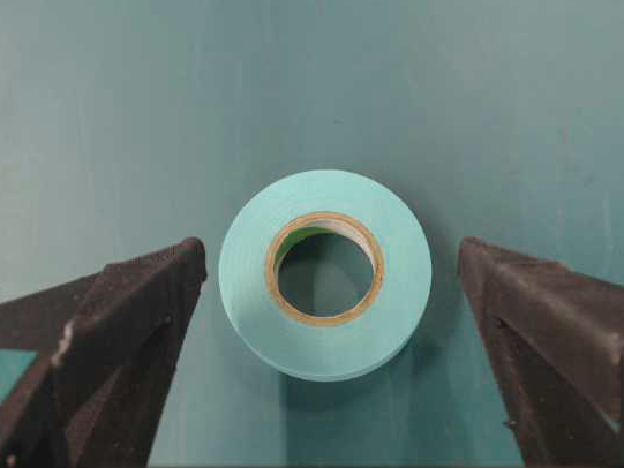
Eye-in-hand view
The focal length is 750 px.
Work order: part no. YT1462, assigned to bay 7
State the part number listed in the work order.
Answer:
YT1462
How far does the point at <49, 244> lie from the point of view of this shot?
Answer:
205 millimetres
Determine the distance from the tape near <325, 274> to the point at <291, 433>.
Answer:
41 millimetres
how far away is the tape near <325, 274> from the camera in this shot
Answer:
198 millimetres
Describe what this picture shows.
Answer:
A roll of light teal tape with a cardboard core lies flat on a blue-green surface, between the two dark jaws of a gripper.
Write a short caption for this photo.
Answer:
Teal tape roll between gripper jaws
